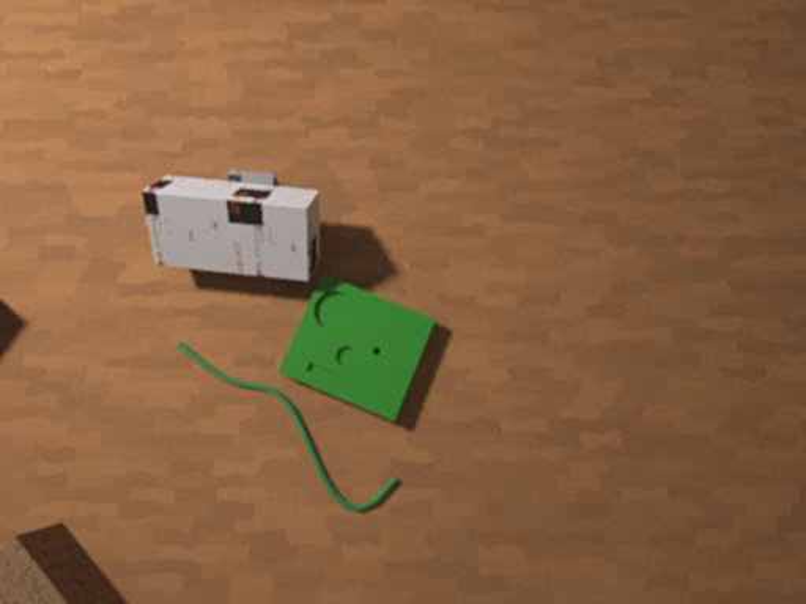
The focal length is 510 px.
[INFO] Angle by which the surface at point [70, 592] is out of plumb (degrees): 1
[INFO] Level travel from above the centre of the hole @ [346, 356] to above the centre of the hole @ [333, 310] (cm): 4.7
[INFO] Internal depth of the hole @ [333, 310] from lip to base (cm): 0.5
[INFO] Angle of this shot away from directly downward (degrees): 13
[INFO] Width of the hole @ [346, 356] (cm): 2.0
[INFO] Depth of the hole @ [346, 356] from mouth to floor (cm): 0.4
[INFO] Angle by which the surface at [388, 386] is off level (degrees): 0
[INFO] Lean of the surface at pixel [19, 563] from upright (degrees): 90
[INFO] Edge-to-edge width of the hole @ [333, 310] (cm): 3.9
